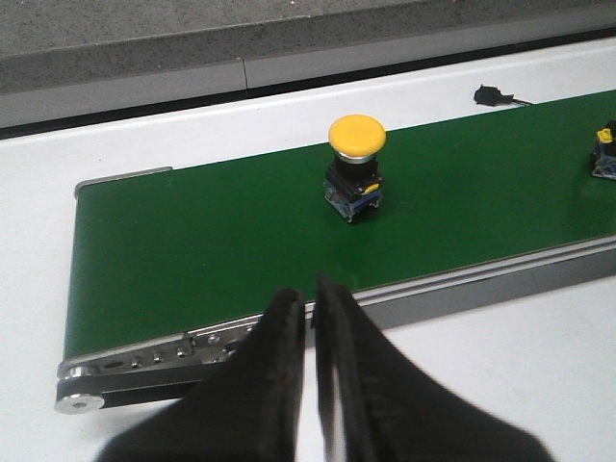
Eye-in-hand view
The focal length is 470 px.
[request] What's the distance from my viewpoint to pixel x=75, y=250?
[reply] About 352 mm.
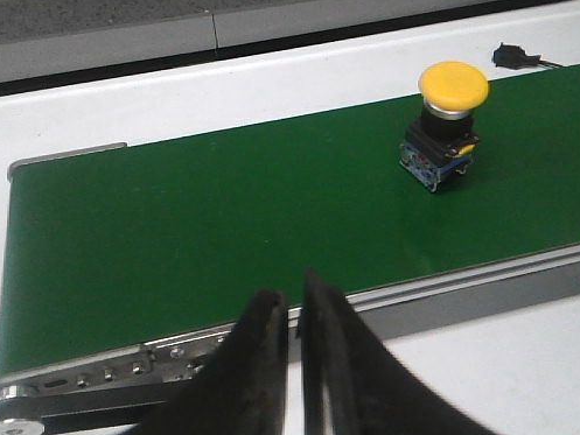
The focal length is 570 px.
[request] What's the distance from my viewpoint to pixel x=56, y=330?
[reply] About 315 mm.
